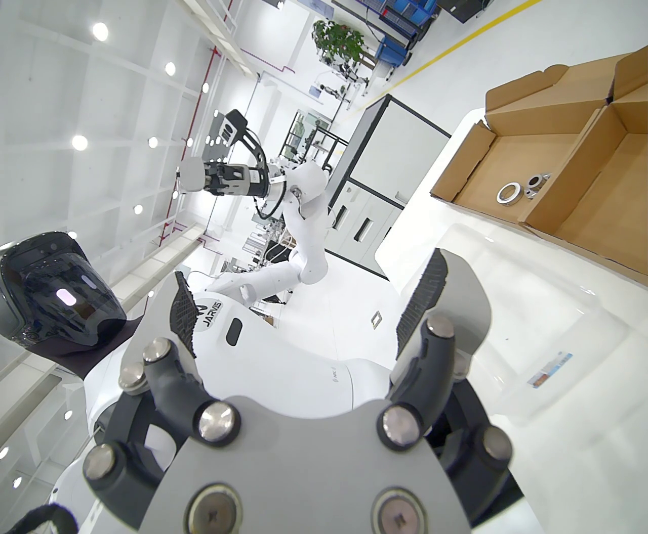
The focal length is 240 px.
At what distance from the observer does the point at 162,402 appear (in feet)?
0.218

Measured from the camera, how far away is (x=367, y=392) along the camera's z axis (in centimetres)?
46.9

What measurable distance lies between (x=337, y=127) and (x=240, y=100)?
2.290 metres

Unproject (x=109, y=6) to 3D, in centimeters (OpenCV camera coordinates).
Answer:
(-238.6, -304.4, 256.1)

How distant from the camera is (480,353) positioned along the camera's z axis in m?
0.422

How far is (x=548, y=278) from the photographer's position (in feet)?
1.186

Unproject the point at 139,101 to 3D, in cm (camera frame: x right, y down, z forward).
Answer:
(-268.6, -249.4, 368.9)

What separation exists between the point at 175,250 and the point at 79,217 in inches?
88.66

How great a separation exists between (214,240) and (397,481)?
21.328ft

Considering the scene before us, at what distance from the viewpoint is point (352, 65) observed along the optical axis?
4.614 meters

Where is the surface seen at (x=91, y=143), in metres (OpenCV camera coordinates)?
(-3.038, -1.619, 3.242)

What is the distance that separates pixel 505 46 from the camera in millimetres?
1760

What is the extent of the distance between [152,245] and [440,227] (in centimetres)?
645.0

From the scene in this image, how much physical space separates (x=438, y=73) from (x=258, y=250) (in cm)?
433.2

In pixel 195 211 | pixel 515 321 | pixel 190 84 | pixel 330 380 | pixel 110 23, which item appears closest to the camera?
pixel 515 321

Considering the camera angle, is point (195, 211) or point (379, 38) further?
point (195, 211)

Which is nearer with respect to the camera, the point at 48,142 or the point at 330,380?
the point at 330,380

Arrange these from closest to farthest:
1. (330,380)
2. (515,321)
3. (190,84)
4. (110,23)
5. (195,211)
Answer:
1. (515,321)
2. (330,380)
3. (110,23)
4. (190,84)
5. (195,211)

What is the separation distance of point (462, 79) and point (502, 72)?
604 mm

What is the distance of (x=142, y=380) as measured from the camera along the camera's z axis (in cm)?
7.4

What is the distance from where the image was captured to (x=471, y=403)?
0.246 ft

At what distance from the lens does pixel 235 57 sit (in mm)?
4851

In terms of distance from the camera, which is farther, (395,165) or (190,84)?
(190,84)
